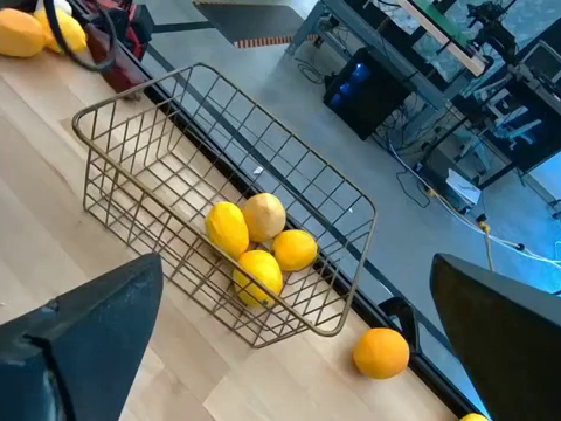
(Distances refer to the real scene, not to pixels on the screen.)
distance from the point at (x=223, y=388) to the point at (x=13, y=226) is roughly 252 mm
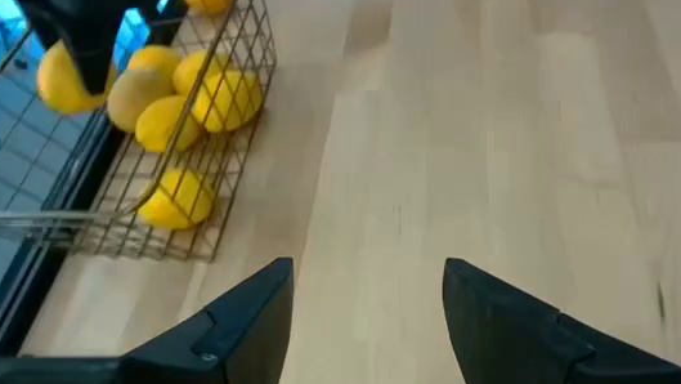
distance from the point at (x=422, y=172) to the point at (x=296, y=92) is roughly 168 mm
